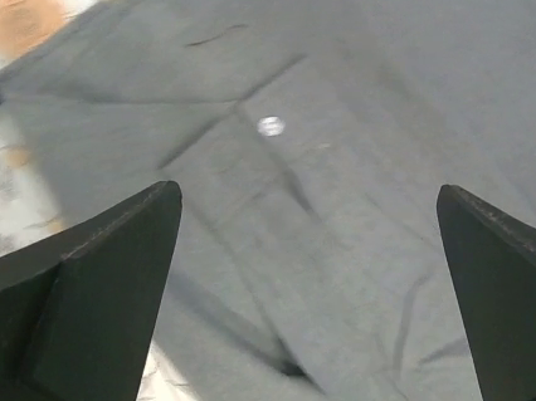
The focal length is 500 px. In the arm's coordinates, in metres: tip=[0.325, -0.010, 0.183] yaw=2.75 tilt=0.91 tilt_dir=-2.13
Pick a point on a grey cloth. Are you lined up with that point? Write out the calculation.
Grey cloth: pixel (370, 15)
Going straight down, the gripper lands at: (257, 167)
Error right in the image ≈ 0.072 m
Error up in the image ≈ 0.098 m
Image right, in the arm's axes = (cos(yaw), sin(yaw)) = (cos(2.75), sin(2.75)) = (-0.924, 0.382)
Image up, in the arm's axes = (-sin(yaw), cos(yaw)) = (-0.382, -0.924)
Move = error right · image right + error up · image up = 0.072 · (-0.924, 0.382) + 0.098 · (-0.382, -0.924) = (-0.104, -0.063) m
Goal = tip + move = (0.325, -0.010) + (-0.104, -0.063) = (0.221, -0.073) m
Distance to move = √((-0.104)² + (-0.063)²) = 0.122 m
Lined up (within 0.02 m)? 0.122 ≥ 0.02, so no
